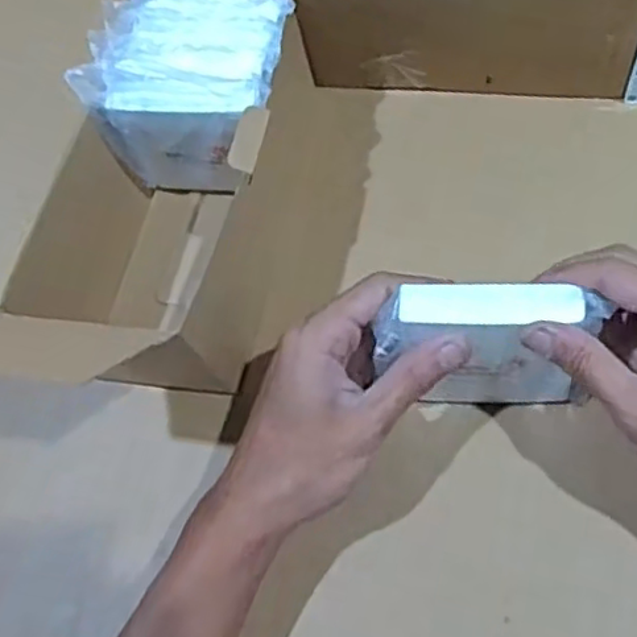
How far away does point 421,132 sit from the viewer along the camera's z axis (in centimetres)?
48.7

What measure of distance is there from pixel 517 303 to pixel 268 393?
123mm

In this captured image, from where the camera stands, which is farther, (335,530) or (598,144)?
(598,144)

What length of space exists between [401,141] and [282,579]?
266 millimetres

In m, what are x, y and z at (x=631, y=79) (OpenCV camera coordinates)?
(0.204, -0.155, 0.453)

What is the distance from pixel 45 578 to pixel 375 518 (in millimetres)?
171

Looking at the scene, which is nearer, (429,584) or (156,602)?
(156,602)

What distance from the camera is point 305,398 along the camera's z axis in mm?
352

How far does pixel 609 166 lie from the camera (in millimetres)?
469

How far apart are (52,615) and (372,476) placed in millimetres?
173

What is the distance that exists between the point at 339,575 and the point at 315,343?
123 millimetres

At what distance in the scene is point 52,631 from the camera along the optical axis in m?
0.426

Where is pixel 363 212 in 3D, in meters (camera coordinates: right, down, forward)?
(0.030, -0.068, 0.475)

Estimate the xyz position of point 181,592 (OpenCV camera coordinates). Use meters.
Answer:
(-0.055, 0.113, 0.354)

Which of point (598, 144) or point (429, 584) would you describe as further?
point (598, 144)

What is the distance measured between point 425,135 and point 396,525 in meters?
0.243

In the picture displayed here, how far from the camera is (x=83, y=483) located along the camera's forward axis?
1.456 ft

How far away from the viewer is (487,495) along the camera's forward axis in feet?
1.311

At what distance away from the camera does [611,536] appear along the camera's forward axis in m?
0.380

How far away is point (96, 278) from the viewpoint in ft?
1.499

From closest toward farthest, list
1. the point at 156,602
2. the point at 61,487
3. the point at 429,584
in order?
the point at 156,602
the point at 429,584
the point at 61,487

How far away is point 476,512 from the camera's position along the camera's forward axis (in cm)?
39.8

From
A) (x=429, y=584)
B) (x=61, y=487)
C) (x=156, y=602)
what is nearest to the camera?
(x=156, y=602)
